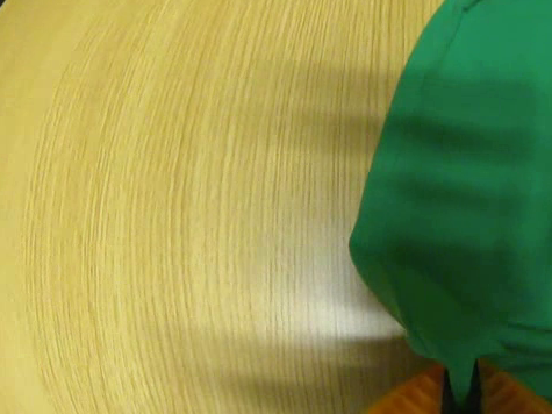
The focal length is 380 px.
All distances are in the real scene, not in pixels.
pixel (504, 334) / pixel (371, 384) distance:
6.8 centimeters
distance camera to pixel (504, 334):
13.1 centimeters
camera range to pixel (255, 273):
17.0 centimeters
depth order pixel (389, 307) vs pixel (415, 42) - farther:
pixel (415, 42)
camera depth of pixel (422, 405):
9.9 centimeters
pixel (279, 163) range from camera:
17.8 centimeters
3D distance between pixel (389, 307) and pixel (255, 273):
6.3 centimeters
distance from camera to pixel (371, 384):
15.1 centimeters
